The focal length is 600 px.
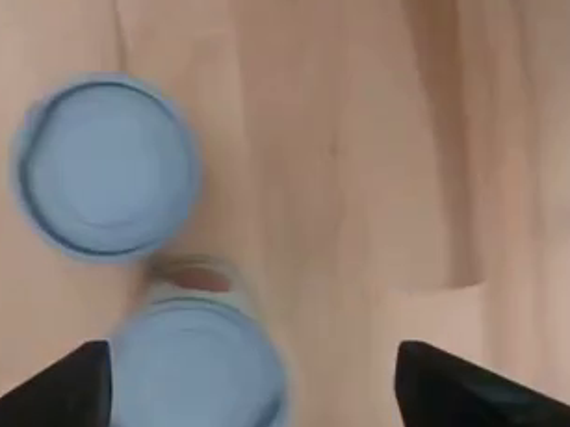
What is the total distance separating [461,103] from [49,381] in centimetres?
22.5

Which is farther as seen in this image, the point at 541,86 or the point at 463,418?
the point at 541,86

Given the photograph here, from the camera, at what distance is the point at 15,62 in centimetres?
24.4

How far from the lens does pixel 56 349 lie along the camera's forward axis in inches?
10.08

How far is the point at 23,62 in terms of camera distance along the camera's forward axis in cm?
24.4

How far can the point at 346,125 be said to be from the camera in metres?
0.262

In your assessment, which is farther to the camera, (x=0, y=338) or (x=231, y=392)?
(x=0, y=338)

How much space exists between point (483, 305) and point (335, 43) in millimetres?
130

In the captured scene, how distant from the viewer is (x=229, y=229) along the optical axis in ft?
0.851

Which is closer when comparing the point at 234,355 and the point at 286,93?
the point at 234,355

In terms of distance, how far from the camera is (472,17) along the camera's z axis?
26.5 cm

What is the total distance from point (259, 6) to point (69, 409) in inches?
8.31

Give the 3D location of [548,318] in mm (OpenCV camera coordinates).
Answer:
(115, 47, 279)

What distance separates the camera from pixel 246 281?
0.861 feet

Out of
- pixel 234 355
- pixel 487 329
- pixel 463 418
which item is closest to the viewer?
pixel 463 418

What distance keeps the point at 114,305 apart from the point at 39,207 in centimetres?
7.3

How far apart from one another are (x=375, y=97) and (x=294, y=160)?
43mm

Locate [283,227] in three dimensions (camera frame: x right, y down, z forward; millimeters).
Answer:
(-2, 6, 262)

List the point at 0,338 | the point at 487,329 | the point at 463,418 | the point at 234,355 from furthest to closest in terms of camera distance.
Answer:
the point at 487,329, the point at 0,338, the point at 234,355, the point at 463,418

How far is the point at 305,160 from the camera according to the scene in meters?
0.261

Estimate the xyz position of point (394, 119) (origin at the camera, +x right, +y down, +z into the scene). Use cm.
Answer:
(4.5, -3.9, 26.4)

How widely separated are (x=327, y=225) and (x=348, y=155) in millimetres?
31

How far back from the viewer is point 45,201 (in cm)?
19.8
